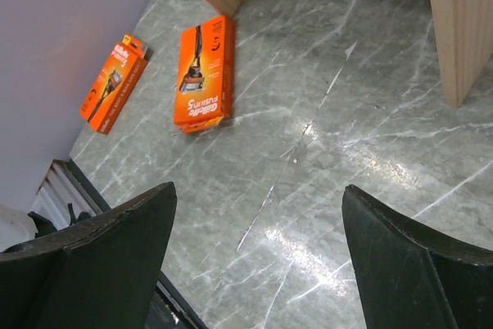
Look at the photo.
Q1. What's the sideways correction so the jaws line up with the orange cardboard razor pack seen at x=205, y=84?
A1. 9.8 cm to the left

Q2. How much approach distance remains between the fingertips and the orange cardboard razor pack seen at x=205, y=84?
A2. ~33.1 cm

